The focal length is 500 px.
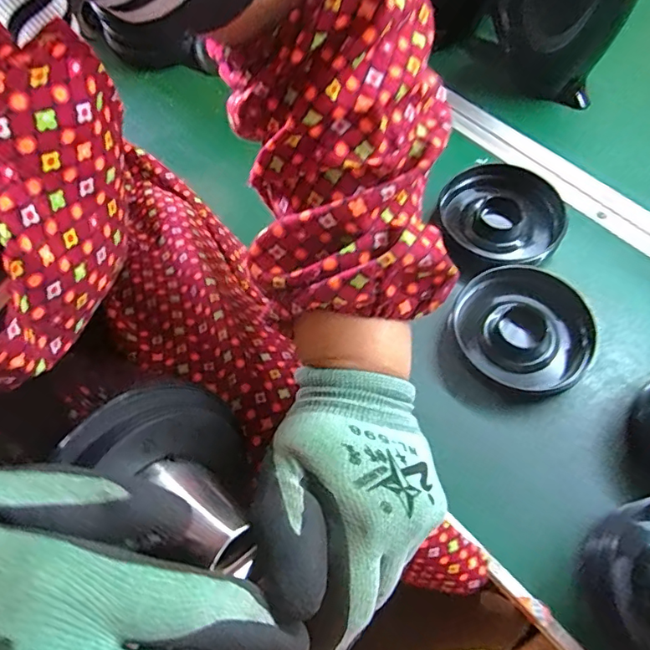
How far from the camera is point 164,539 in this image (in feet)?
0.51

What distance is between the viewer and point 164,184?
17.13 inches

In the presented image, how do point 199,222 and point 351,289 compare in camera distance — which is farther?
point 199,222

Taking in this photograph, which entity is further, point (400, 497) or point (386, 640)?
point (386, 640)

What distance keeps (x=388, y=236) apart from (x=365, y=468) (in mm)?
106

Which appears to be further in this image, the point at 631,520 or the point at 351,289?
the point at 631,520

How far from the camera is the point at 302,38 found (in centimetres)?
21.4

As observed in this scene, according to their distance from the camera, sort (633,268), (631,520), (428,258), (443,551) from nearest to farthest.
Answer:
(428,258) < (443,551) < (631,520) < (633,268)

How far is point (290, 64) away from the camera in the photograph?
0.740 feet

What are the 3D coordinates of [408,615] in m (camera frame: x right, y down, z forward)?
(0.096, 0.333, 0.564)

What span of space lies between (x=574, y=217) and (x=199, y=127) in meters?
0.45

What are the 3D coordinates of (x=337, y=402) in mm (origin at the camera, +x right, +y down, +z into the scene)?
(6, 38, 243)

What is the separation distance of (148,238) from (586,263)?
42.1 centimetres

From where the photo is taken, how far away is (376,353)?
0.831 ft

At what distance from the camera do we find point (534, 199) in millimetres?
515

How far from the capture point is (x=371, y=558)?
0.20m

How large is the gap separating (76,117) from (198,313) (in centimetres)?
16.6

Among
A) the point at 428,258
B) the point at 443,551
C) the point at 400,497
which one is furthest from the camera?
the point at 443,551

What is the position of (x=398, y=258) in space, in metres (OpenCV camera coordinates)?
(0.033, -0.030, 0.223)

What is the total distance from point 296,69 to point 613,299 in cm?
40.2

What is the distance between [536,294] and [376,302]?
28.5cm

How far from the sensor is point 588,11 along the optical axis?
0.51 metres

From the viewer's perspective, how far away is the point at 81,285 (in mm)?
225
